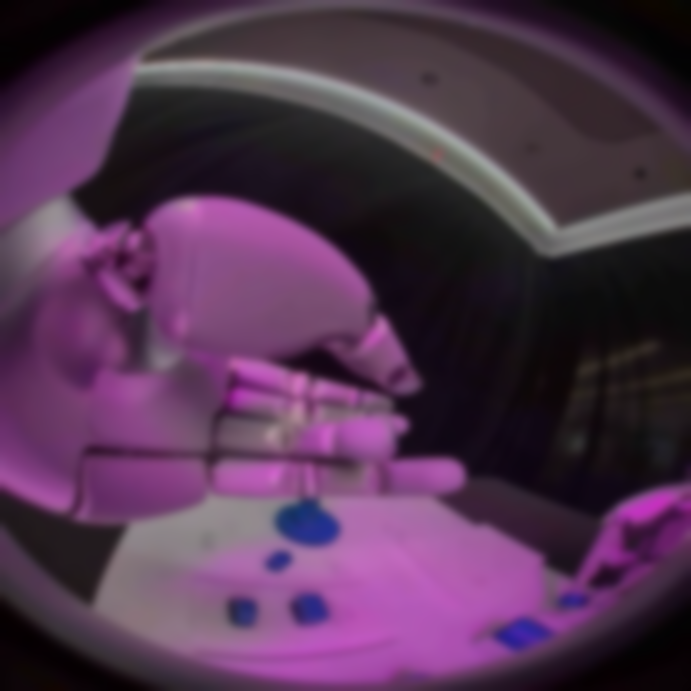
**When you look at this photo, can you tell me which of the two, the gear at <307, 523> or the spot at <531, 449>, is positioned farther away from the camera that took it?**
spot at <531, 449>

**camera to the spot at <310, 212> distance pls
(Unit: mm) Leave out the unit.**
718

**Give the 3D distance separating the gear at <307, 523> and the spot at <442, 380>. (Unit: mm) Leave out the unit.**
755

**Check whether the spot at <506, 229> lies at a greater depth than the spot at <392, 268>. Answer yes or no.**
Yes.

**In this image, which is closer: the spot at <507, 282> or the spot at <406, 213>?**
spot at <406, 213>

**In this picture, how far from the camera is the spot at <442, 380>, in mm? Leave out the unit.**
811

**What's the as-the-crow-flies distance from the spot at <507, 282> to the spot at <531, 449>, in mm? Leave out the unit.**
1042

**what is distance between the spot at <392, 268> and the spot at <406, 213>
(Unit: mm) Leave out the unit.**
384

